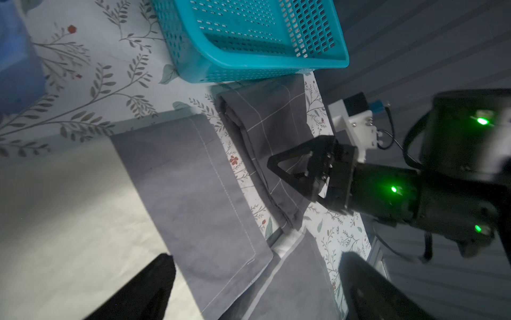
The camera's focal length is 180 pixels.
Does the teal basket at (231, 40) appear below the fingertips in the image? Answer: no
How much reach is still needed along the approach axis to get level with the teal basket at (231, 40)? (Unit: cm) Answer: 29.1 cm
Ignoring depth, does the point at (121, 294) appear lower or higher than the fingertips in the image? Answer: lower
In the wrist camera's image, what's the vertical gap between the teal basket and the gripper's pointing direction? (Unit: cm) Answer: up by 11.8 cm
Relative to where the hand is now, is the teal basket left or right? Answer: left
